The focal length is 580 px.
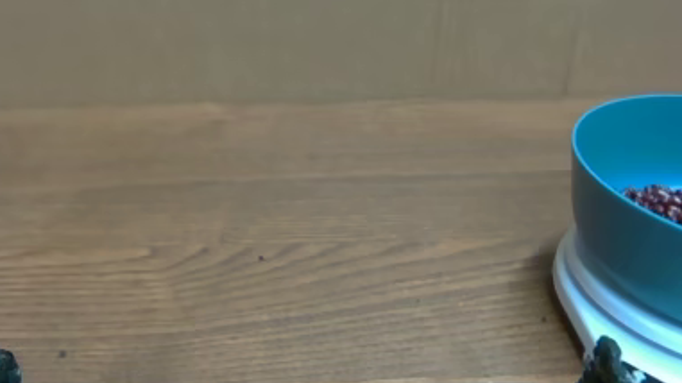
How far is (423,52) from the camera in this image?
60.1 cm

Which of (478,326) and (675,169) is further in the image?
(675,169)

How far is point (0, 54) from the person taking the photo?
1.843 ft

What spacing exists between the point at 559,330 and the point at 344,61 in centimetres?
35.8

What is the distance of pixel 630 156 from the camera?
374 millimetres

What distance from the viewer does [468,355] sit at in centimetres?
31.9

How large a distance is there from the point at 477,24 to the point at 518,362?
381mm

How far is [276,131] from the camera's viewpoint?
0.546m

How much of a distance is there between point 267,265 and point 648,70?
489 millimetres

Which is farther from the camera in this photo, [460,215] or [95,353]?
[460,215]

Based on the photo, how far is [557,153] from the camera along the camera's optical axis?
520 millimetres

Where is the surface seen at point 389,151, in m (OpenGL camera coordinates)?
(0.042, 0.036, -0.518)

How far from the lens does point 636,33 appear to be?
0.611 meters

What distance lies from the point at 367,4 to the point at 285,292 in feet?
1.083

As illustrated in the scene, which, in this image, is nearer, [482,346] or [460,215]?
[482,346]

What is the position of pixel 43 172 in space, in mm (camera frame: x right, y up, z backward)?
(-249, 16, -473)

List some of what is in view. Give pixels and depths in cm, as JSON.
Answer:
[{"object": "scale", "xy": [666, 339], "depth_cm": 28.9}]

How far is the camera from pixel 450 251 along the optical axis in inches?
15.66
